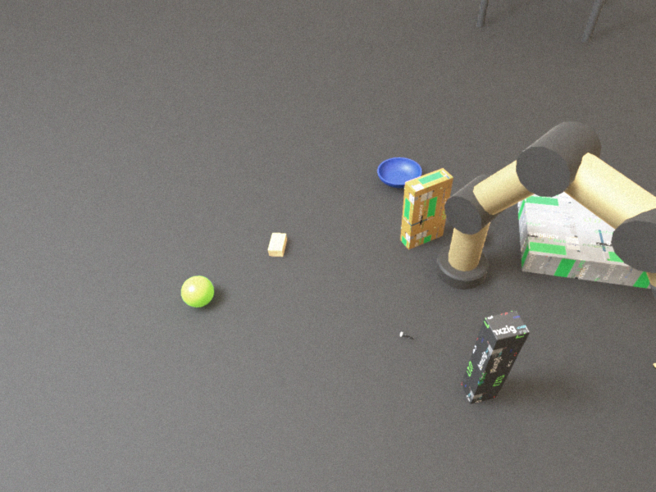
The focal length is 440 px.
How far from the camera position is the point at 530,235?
0.89 m

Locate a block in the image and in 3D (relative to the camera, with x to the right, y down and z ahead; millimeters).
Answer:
(277,244), at (-110, -3, 961)

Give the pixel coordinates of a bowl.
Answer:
[398, 171]

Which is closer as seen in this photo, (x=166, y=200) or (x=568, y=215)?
(x=568, y=215)

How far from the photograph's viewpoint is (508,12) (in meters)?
1.79

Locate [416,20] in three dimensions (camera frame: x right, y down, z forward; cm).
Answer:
(36.0, -91.9, 179.6)

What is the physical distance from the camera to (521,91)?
4.497ft

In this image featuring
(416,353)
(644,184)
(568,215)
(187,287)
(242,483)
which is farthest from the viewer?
(644,184)

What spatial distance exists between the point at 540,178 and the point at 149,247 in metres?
0.81

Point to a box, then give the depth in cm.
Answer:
(494, 355), 60.2 cm

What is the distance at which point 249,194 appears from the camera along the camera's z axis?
1114 mm

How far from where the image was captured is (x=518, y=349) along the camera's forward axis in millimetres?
606

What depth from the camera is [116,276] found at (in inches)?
37.57

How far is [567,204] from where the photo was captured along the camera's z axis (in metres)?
0.94

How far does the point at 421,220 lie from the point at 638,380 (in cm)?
45.8

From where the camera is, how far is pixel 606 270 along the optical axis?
83.9 centimetres

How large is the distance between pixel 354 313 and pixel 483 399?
0.27 metres

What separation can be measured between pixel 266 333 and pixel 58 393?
375 mm

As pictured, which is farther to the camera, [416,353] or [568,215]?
[568,215]

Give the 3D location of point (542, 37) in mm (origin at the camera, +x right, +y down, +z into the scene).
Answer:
(789, -768, 1620)
